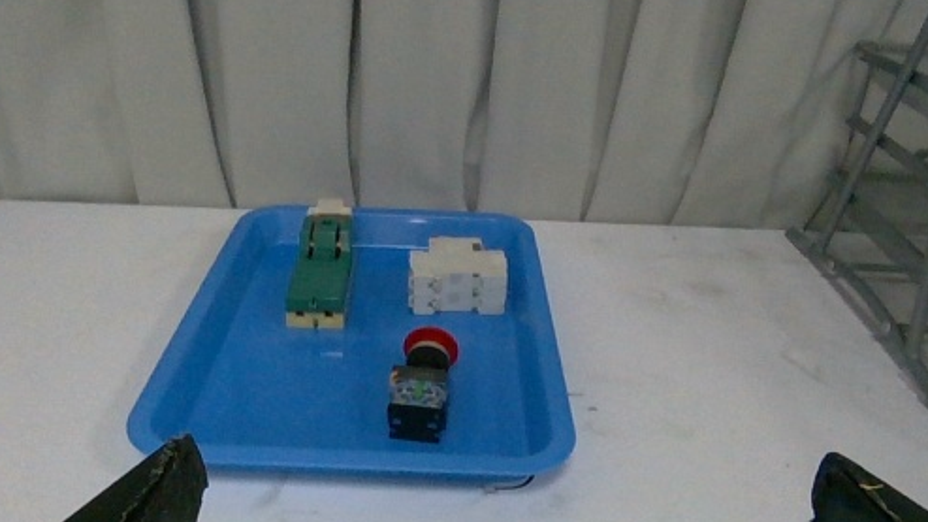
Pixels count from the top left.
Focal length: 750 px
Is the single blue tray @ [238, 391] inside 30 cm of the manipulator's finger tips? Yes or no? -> no
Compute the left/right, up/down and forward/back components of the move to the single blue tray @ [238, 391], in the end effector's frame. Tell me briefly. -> Shift 5.3 in left, 9.6 in down and 12.9 in forward.
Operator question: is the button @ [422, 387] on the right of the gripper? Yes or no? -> no
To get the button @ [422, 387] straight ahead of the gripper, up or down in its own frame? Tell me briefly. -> You'd move down.
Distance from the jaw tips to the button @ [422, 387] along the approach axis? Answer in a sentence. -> Counting only the direction the gripper points, the button @ [422, 387] is ahead of the jaw tips by 11.7 in.
